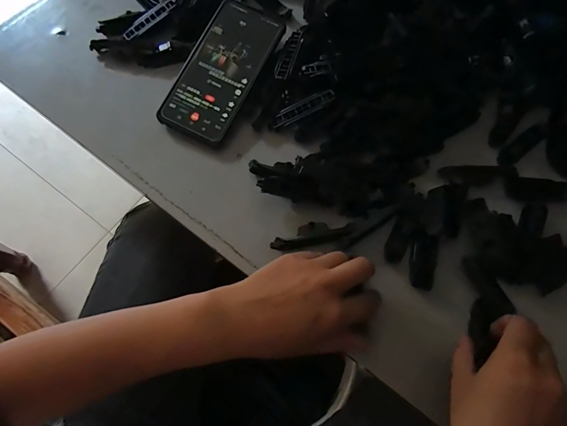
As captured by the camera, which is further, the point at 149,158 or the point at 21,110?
the point at 21,110

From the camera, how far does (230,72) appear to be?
389 millimetres

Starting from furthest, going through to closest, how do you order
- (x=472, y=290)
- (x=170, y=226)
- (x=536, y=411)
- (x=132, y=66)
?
1. (x=170, y=226)
2. (x=132, y=66)
3. (x=472, y=290)
4. (x=536, y=411)

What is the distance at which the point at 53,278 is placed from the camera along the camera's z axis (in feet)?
3.15

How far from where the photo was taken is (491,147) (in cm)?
39.1

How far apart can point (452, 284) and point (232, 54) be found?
333 millimetres

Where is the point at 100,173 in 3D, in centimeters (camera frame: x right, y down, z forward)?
(-52.6, -11.4, 100.3)

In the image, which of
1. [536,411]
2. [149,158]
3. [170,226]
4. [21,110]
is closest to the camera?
[536,411]

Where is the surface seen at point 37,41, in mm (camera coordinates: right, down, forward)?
(-303, -211, 426)

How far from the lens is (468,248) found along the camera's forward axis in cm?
34.5

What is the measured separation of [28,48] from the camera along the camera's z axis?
0.43 meters

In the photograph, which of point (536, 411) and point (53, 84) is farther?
point (53, 84)

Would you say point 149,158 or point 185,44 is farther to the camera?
point 185,44

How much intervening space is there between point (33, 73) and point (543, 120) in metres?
0.60

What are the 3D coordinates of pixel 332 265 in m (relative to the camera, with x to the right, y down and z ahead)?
(0.039, 0.042, 0.286)

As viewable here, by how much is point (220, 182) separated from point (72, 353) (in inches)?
7.73

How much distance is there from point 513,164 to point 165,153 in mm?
377

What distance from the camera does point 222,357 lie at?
10.44 inches

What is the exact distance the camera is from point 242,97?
0.39 m

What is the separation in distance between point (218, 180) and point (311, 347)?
19.1 centimetres

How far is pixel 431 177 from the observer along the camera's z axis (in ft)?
1.23

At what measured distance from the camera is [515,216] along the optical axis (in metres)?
0.36

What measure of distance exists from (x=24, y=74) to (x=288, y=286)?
41.7cm
